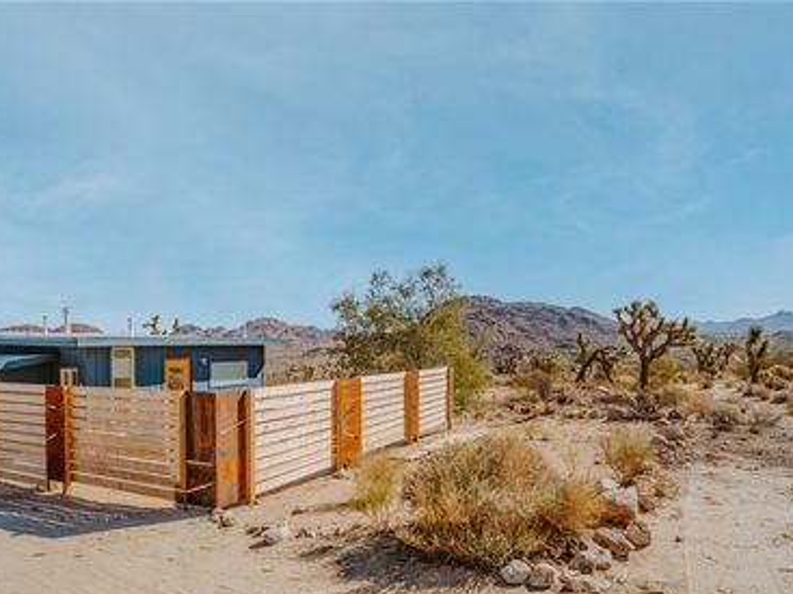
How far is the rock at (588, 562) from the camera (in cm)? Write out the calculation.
Edge pixels: (569, 564), (612, 557)
Real size: about 38.9 cm
Apparent size = sqrt((612 - 569)^2 + (564 - 557)^2) = 44 px
Focal length: about 610 px
Distance from the camera = focal length * real size / apparent size = 610 * 38.9 / 44 = 539.3 cm
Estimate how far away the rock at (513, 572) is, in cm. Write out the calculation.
Edge pixels: (499, 572), (530, 572)
Real size: about 27.0 cm
Apparent size = 530 - 499 = 31 px
Distance from the camera = focal length * real size / apparent size = 610 * 27.0 / 31 = 531.3 cm
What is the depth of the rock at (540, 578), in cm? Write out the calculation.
Edge pixels: (527, 576), (558, 576)
Real size: about 27.0 cm
Apparent size = 558 - 527 = 31 px
Distance from the camera = focal length * real size / apparent size = 610 * 27.0 / 31 = 531.3 cm
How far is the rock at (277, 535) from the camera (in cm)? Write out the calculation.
Edge pixels: (262, 539), (292, 529)
Real size: about 34.8 cm
Apparent size = sqrt((292 - 262)^2 + (539 - 529)^2) = 32 px
Distance from the camera = focal length * real size / apparent size = 610 * 34.8 / 32 = 663.4 cm
